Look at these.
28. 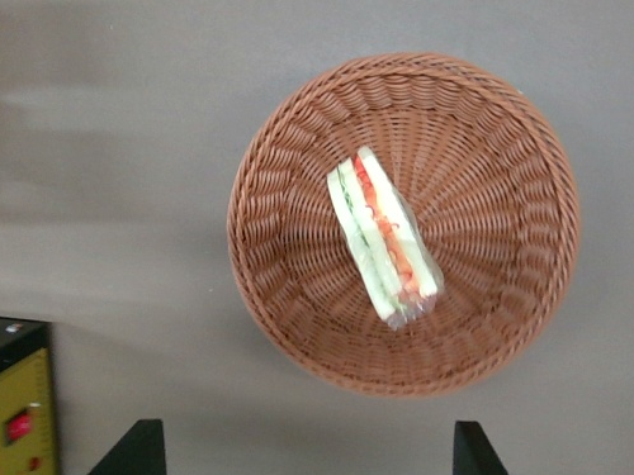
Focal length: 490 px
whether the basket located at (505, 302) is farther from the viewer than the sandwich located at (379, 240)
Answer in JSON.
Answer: {"answer": true}
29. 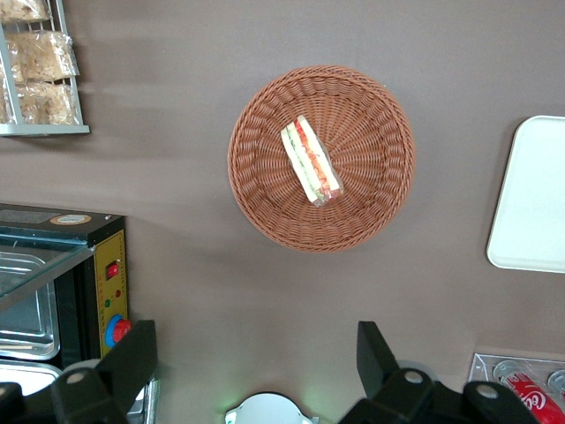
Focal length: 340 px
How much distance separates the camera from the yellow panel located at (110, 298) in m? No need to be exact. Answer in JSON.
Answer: {"answer_m": 0.60}
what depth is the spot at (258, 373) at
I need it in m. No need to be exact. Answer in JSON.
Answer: {"answer_m": 0.71}
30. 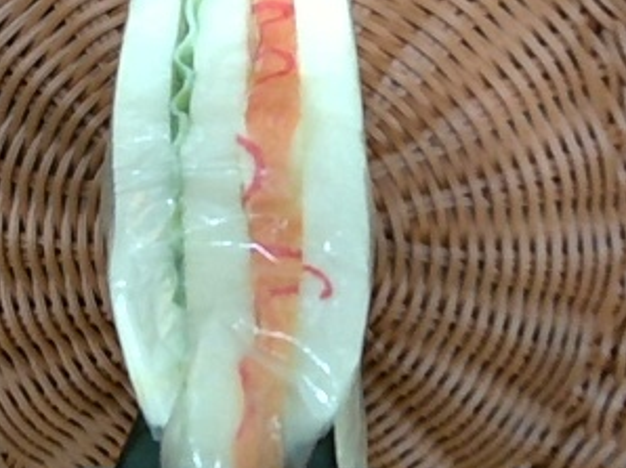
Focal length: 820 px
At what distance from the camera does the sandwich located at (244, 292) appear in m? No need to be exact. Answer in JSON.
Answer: {"answer_m": 0.15}
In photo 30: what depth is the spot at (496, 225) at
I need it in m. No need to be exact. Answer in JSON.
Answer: {"answer_m": 0.23}
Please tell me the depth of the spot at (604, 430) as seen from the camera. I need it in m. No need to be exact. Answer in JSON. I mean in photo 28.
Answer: {"answer_m": 0.47}
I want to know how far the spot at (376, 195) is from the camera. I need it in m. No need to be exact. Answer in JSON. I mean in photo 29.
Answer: {"answer_m": 0.58}
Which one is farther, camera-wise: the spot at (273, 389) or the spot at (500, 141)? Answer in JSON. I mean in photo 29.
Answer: {"answer": "spot at (273, 389)"}
